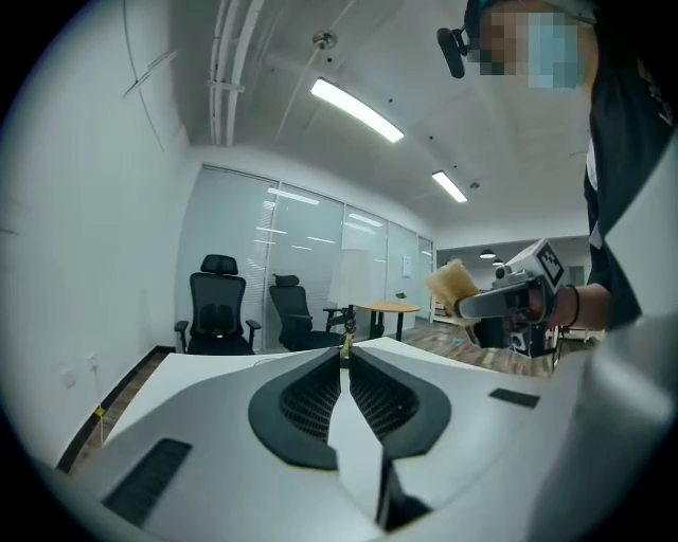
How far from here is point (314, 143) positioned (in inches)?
91.25

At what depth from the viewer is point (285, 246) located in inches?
81.72

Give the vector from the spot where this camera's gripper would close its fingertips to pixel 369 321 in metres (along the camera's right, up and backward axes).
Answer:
(0.472, -0.845, -2.574)

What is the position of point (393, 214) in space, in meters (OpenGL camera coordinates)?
(1.142, 1.221, -3.320)

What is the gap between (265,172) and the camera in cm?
193.3

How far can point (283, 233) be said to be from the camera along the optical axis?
206.4 cm

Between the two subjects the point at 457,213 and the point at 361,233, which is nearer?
the point at 361,233

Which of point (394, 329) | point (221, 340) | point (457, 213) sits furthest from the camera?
point (457, 213)

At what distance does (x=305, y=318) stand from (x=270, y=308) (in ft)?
3.00

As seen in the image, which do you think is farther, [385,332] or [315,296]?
[385,332]

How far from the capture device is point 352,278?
0.47 metres

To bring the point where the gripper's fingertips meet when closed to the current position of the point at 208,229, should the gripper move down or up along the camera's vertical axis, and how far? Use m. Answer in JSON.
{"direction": "up", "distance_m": 0.541}

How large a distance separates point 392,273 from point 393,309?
4.676ft

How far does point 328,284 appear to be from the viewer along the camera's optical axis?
238.9cm

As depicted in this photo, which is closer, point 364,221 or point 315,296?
point 315,296

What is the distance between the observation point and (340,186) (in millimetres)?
2605

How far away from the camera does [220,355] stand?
92.1cm

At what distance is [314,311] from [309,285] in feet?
1.27

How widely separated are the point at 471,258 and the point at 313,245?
518.5cm

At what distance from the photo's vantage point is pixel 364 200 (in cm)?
289.2

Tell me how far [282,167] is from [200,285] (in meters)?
1.93

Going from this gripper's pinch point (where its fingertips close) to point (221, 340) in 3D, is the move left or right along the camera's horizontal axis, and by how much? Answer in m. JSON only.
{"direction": "left", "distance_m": 1.064}

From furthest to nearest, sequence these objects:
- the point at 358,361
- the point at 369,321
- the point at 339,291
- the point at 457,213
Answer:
the point at 457,213 > the point at 369,321 > the point at 339,291 > the point at 358,361

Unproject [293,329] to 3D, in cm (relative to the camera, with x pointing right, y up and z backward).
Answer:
(-43.5, -55.1, -138.1)

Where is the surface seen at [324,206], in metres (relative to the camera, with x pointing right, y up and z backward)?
(-0.265, 0.992, -2.413)

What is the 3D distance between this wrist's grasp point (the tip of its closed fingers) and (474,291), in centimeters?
17.9

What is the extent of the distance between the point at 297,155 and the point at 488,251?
18.848 ft
